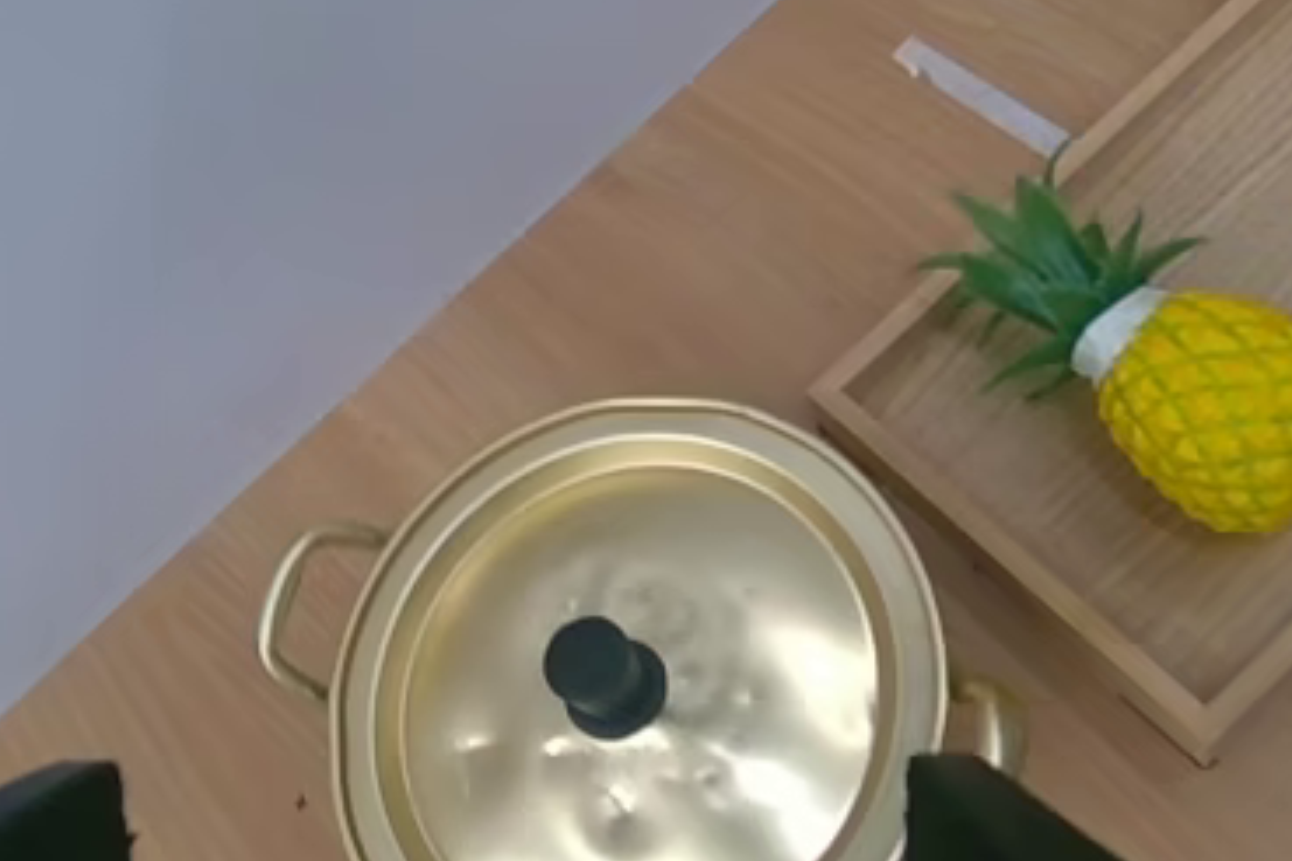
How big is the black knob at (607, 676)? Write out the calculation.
Real size ≈ 3.3 cm
Opposite edges: (572, 624), (642, 729)
Size in the image = √((642 - 572)² + (729 - 624)²) = 126 px
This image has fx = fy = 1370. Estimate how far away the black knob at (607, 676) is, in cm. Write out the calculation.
Distance = focal length · real size / size in the image = 1370 · 3.3 / 126 = 35.9 cm
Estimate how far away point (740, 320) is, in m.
0.486
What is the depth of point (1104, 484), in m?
0.413
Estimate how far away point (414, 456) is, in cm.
50.4
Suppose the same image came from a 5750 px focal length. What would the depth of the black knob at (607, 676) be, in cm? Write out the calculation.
Distance = focal length · real size / size in the image = 5750 · 3.3 / 126 = 150.6 cm
